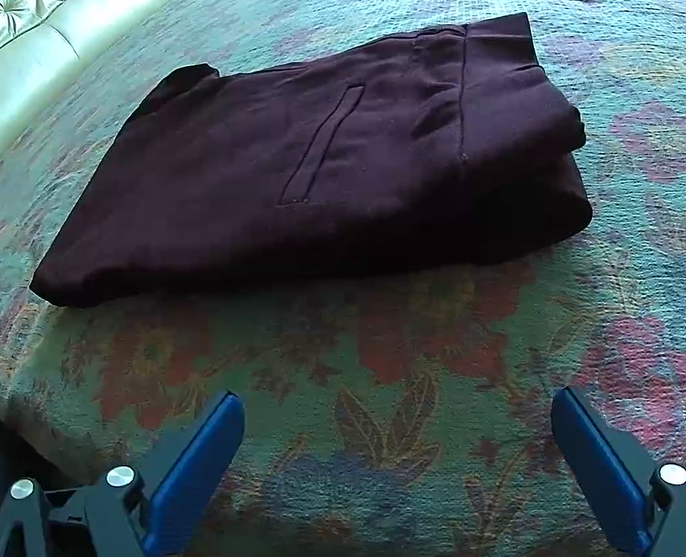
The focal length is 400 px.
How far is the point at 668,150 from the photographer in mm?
159

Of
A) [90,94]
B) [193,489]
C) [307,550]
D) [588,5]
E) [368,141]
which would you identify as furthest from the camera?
[90,94]

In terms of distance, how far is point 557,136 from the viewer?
115 millimetres

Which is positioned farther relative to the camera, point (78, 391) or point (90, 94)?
point (90, 94)

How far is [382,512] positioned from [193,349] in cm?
11.2

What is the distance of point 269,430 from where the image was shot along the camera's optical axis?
0.145 m

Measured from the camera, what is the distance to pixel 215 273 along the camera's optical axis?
0.156 m

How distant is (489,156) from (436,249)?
44mm

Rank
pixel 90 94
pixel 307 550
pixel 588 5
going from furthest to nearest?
pixel 90 94, pixel 588 5, pixel 307 550

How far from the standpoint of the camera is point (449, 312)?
0.493ft

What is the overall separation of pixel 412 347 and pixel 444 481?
0.052 m

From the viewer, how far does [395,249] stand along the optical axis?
0.147 m

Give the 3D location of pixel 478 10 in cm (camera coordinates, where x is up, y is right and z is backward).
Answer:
(26.1, 12.1, -30.5)

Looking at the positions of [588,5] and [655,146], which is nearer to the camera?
[655,146]

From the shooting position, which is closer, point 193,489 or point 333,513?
point 193,489

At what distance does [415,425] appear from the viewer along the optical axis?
0.424ft

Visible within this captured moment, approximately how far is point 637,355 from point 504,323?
54mm

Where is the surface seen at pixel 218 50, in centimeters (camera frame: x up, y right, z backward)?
(29.4, -17.1, -44.3)

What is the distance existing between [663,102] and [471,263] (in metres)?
0.191

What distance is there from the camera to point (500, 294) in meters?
0.147

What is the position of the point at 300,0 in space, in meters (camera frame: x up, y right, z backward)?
(0.410, -0.077, -0.486)

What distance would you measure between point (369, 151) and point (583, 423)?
0.124 metres

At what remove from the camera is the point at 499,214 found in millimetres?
136
